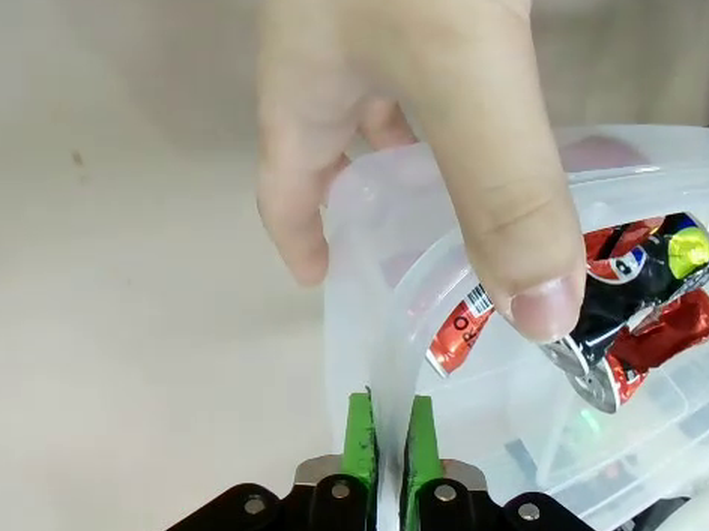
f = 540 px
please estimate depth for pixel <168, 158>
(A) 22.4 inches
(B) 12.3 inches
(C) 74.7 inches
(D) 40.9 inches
(B) 12.3 inches
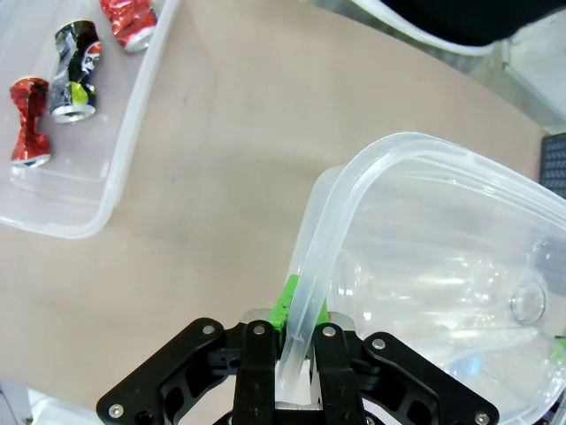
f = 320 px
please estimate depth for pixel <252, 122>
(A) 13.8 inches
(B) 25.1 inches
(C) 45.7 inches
(A) 13.8 inches
